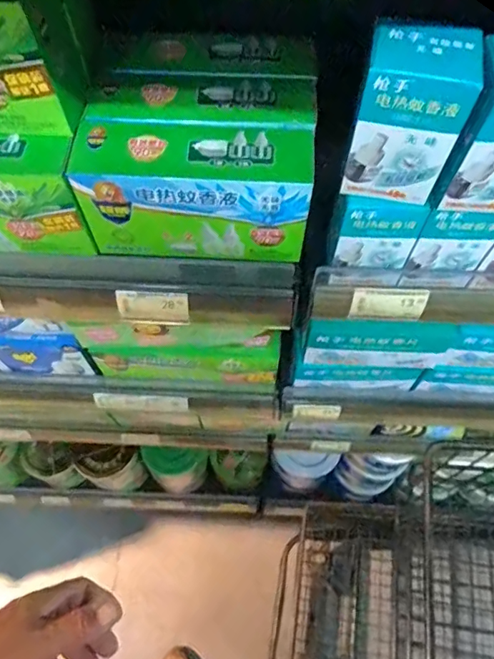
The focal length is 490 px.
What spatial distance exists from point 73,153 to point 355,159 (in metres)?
0.21

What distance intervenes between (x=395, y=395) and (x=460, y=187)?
1.327 ft

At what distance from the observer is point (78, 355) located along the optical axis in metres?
0.61

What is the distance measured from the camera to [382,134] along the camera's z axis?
0.30m

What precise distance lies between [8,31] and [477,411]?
0.69 meters

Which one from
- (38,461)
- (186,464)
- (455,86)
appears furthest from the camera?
(38,461)

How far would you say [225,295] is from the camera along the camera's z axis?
44.3 centimetres

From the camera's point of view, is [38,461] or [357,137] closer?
[357,137]

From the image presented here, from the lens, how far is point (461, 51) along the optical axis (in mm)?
267

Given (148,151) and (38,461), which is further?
(38,461)

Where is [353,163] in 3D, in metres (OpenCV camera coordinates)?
(0.071, -0.111, 0.325)

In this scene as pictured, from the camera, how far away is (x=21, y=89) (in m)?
0.34

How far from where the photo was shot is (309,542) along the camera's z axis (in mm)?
1079

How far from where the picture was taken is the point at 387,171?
325 millimetres

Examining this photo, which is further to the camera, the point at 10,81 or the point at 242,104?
the point at 242,104

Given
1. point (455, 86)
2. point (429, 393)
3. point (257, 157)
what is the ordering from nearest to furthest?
point (455, 86)
point (257, 157)
point (429, 393)

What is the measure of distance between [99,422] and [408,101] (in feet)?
2.22

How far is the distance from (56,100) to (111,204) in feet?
0.26

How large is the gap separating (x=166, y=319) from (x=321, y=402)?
0.30m

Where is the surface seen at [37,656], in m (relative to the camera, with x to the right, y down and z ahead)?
(-0.156, 0.243, 0.369)

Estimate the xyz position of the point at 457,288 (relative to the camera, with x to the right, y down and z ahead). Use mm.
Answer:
(186, -36, 430)

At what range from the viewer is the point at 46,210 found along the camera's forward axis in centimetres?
39.3

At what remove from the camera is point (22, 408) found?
74.3 cm
